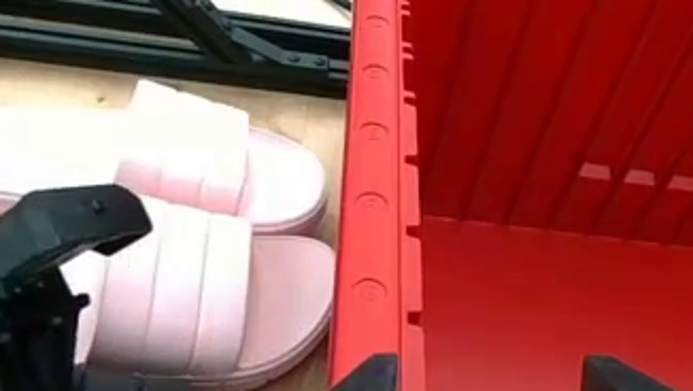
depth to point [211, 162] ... 0.420 m
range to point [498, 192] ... 0.447 m
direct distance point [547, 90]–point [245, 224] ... 0.187 m
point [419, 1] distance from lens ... 0.354 m
